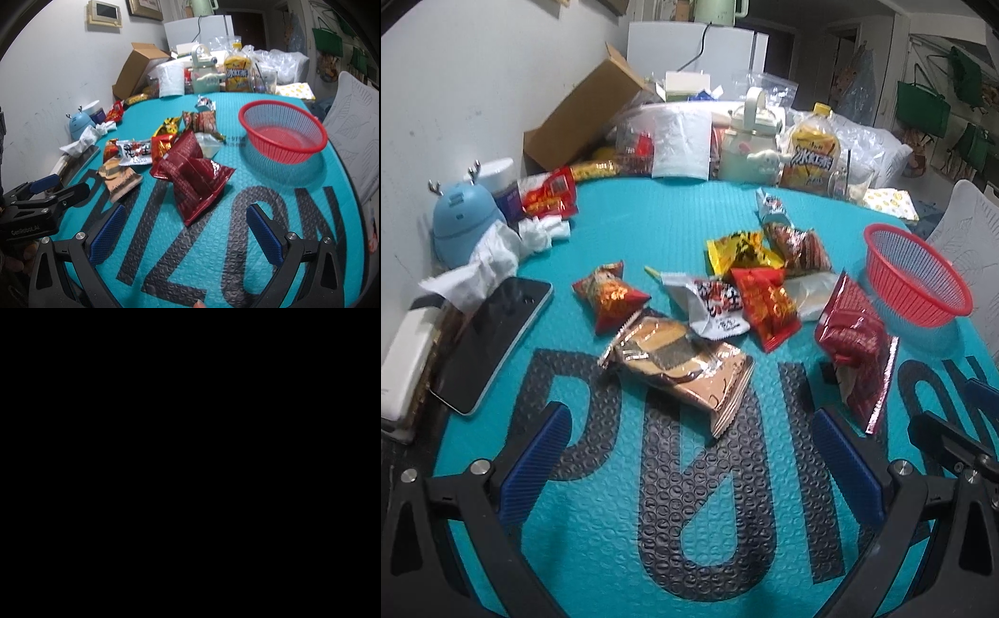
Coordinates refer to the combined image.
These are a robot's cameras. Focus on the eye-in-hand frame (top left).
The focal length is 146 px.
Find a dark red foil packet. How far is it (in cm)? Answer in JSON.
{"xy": [192, 175], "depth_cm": 17.6}
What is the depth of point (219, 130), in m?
0.313
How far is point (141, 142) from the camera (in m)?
0.276
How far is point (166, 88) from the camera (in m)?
0.446
